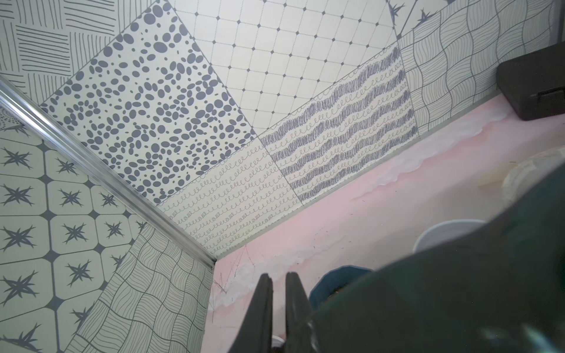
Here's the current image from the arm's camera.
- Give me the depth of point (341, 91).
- 524 mm from the camera.
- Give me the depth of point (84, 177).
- 498 mm from the camera.
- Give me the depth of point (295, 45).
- 465 mm from the camera.
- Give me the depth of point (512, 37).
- 519 mm from the camera.
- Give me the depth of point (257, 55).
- 465 mm from the camera.
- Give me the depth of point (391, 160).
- 582 mm from the camera.
